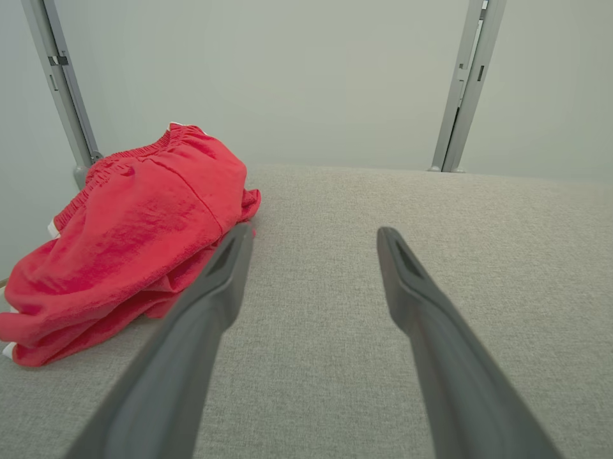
From the camera, how far is the point at (599,403)? (in cm) A rough figure will do. Answer: Its depth is about 20 centimeters.
what depth is the garment seen at (133,242) at
(in cm) A rough figure will do. Answer: Depth: 22 centimeters.
Could you estimate how far the point at (236,95) is from the camera? (in cm) A rough figure will do. Answer: 79 centimeters or so.
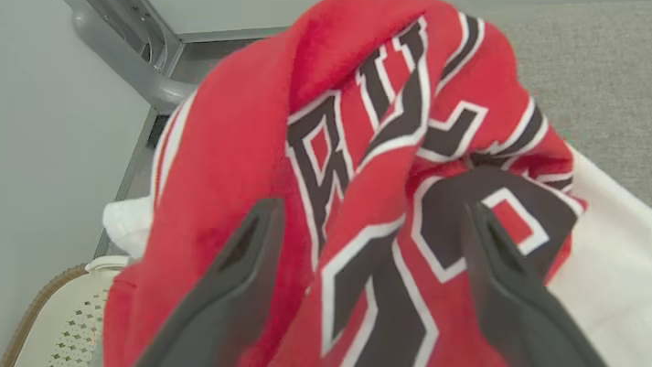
From the camera, how far is the white cloth seen at (651,289)? (in cm) A rough figure will do. Answer: Its depth is about 14 centimeters.
what depth is the point at (172,22) at
(in cm) A rough figure will do. Answer: Depth: 76 centimeters.
Could you estimate how far the point at (518,364) is from the camera? (in cm) A rough figure will do. Answer: 7 centimeters or so.
